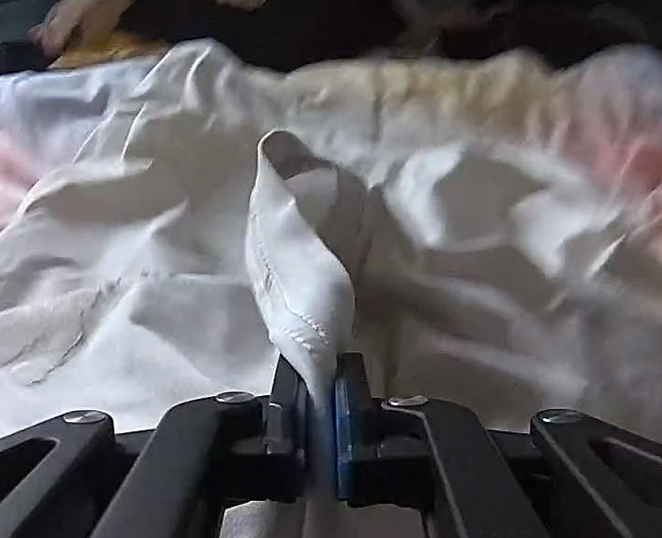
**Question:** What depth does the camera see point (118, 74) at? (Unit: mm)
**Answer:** 539 mm

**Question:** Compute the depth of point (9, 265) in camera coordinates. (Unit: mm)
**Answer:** 278 mm

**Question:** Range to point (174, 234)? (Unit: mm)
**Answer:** 325 mm

